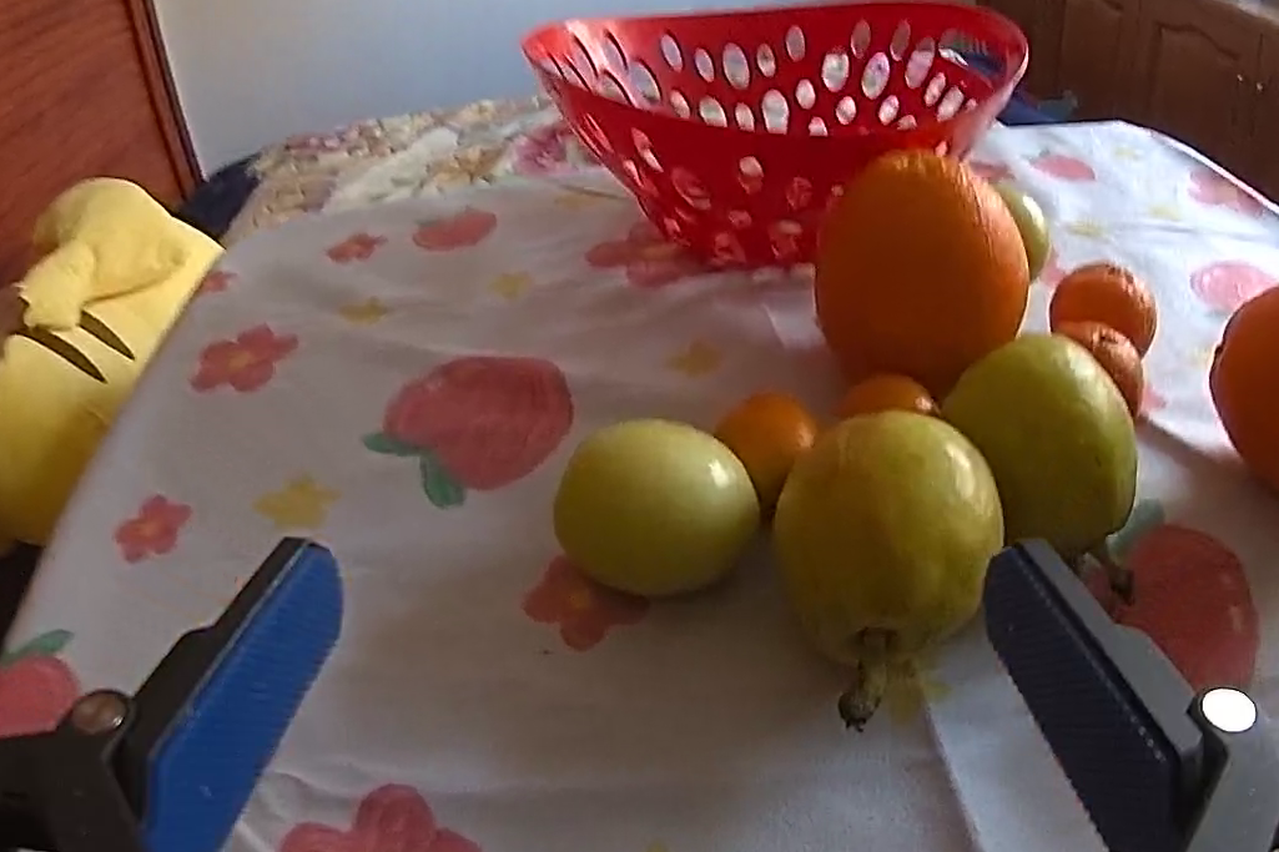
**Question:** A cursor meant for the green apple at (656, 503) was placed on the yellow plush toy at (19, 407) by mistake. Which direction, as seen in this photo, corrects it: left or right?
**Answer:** right

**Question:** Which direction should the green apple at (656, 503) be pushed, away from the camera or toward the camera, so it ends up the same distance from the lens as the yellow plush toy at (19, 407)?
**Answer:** away from the camera

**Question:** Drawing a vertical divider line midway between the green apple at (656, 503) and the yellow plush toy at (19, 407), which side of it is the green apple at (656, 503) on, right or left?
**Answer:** right

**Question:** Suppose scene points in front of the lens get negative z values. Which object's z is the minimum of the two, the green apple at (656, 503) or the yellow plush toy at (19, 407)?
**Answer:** the yellow plush toy

